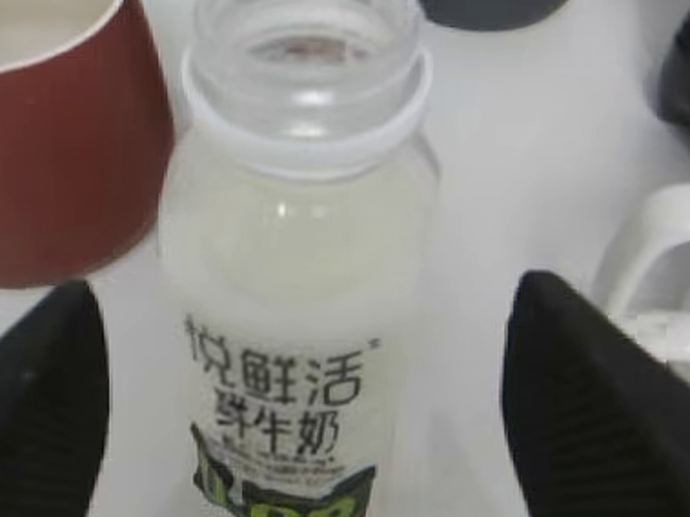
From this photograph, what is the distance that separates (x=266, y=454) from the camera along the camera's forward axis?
0.597ft

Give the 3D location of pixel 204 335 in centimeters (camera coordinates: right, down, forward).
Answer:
(-2.5, 1.4, 15.9)

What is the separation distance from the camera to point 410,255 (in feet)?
0.526

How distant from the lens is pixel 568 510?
103mm

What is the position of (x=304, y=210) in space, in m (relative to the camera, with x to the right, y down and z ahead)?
(-0.006, -0.008, 0.142)

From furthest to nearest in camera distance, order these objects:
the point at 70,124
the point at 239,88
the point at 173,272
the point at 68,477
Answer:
the point at 70,124
the point at 173,272
the point at 239,88
the point at 68,477

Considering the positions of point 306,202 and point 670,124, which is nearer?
point 306,202

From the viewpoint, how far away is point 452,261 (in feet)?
0.923

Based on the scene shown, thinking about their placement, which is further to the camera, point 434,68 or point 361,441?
point 434,68

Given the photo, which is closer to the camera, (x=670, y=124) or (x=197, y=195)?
(x=197, y=195)

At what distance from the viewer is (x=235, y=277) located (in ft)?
0.487

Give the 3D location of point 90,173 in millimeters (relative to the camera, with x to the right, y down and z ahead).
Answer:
(-69, -23, 238)

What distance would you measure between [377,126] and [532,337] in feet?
0.135

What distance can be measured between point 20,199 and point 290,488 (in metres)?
0.106

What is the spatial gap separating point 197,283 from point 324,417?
38 mm

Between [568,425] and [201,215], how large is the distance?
7.3 cm

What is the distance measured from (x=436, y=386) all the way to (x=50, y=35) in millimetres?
160

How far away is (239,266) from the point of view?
14.7 centimetres

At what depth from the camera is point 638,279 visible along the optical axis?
21.1cm

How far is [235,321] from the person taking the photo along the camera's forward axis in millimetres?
152

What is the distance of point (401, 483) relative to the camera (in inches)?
9.29

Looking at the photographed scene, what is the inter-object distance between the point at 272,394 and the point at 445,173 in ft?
0.524

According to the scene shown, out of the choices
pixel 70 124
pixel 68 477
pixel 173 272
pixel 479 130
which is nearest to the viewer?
pixel 68 477
